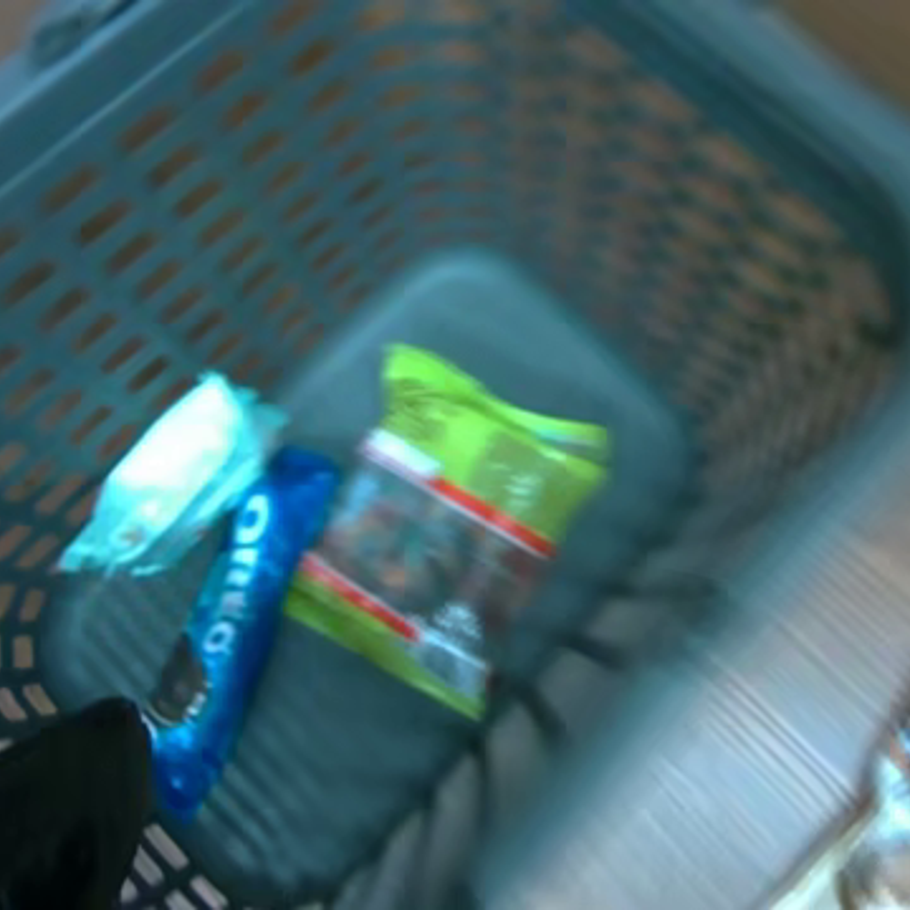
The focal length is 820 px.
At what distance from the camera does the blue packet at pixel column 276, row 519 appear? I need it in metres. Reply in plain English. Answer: It's 0.443 m away.
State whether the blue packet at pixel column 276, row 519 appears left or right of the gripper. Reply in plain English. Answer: Going by the photo, left.
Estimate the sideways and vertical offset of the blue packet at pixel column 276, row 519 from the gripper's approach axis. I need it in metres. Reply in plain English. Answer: It's 0.158 m left and 0.153 m down in the gripper's frame.
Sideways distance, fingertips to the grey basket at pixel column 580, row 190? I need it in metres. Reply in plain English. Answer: Should be 0.005 m right.
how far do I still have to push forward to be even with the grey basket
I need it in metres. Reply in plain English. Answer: That'd be 0.345 m.
